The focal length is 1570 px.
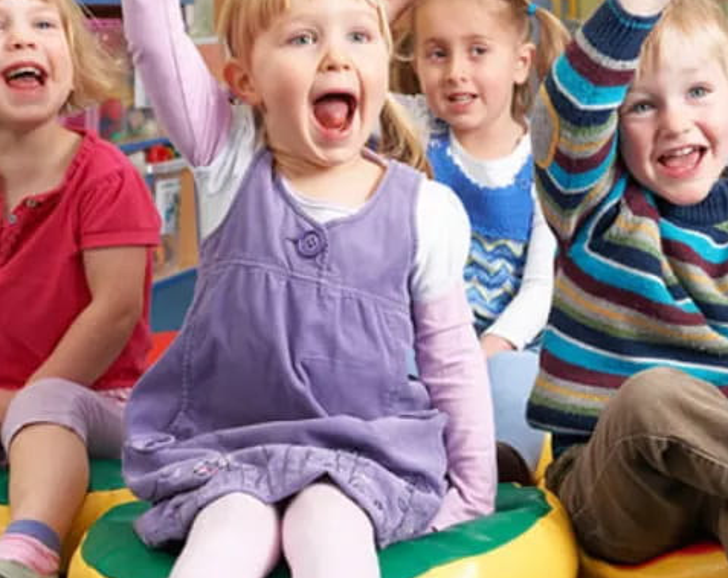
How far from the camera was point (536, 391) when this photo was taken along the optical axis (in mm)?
1684

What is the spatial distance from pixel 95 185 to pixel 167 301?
1946 millimetres

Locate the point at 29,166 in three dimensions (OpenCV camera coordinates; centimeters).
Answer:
(-40, -15, 190)

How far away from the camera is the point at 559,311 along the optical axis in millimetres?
1667

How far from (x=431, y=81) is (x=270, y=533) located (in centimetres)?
98

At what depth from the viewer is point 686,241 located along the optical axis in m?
1.60

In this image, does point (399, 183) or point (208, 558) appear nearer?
point (208, 558)

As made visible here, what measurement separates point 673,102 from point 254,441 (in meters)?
0.55

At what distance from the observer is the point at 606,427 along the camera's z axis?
1.50 metres

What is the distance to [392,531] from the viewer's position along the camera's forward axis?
1.46 meters

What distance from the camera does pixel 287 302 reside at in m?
1.48

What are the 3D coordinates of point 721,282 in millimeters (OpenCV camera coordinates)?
(364, -6, 1595)

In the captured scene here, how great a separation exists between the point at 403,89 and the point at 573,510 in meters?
0.90

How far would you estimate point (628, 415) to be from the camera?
1.46 metres

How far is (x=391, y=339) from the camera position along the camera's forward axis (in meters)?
1.50

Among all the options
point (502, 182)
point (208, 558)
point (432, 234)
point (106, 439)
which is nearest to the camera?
point (208, 558)

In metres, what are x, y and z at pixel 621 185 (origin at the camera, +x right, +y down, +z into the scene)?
(0.27, -0.11, 1.63)

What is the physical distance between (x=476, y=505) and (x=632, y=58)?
468 millimetres

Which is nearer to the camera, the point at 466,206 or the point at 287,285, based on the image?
the point at 287,285

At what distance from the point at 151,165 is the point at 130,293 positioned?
7.49 feet

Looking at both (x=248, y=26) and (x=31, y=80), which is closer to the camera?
(x=248, y=26)

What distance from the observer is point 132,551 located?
1465 millimetres

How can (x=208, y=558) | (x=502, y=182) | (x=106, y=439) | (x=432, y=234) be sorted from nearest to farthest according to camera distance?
1. (x=208, y=558)
2. (x=432, y=234)
3. (x=106, y=439)
4. (x=502, y=182)
